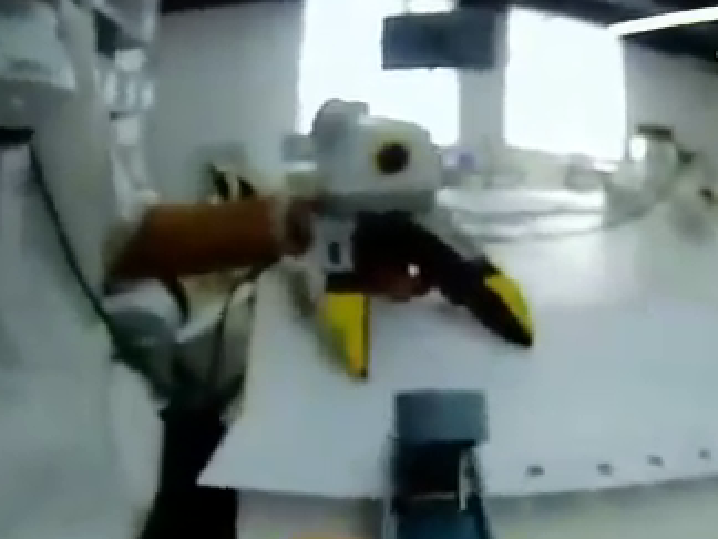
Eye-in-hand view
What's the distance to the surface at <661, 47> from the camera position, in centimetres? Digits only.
441.6
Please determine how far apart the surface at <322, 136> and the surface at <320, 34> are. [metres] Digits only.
4.554
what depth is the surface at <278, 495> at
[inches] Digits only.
5.8
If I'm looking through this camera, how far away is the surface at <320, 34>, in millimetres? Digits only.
4259
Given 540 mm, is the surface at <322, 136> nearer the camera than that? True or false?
true
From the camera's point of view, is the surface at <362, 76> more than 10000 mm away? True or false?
false
